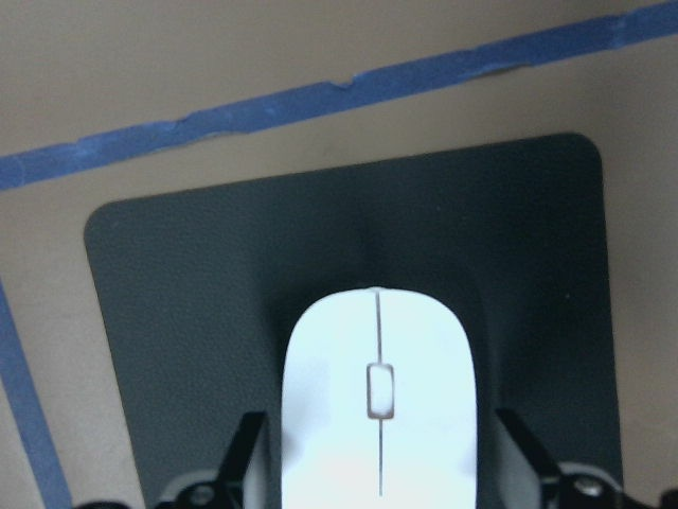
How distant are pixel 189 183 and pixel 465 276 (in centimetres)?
9.3

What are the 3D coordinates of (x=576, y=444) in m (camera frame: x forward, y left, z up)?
(0.168, -0.080, -0.067)

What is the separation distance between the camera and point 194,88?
15.1 centimetres

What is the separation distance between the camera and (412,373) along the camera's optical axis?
0.141 meters

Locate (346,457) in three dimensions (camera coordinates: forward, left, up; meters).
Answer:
(0.143, 0.000, -0.060)

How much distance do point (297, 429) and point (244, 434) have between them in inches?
0.62

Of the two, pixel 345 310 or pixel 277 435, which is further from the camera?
pixel 277 435

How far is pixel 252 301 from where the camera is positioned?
0.522ft

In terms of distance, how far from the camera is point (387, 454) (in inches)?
5.62

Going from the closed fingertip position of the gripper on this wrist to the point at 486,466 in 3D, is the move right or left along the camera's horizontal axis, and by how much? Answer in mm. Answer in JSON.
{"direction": "right", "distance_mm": 38}

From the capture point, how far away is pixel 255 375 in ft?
0.533

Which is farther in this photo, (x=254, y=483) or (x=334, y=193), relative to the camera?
(x=334, y=193)

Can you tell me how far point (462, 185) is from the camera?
156mm

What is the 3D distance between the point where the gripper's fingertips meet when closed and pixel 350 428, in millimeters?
21

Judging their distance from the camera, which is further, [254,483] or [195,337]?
[195,337]

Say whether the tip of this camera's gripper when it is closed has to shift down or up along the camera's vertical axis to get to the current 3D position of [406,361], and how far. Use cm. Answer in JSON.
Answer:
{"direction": "up", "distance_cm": 2.8}

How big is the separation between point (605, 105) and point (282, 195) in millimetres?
106

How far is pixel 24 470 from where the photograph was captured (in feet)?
0.541

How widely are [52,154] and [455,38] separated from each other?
0.427ft

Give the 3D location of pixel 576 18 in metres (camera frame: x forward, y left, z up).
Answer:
(0.151, -0.071, 0.072)

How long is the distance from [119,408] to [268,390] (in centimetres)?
5.0

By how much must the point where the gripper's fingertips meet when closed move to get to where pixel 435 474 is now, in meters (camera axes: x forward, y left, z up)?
(-0.016, -0.016, -0.005)

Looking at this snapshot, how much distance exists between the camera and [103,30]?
0.149 m

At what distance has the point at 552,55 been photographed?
0.498 feet
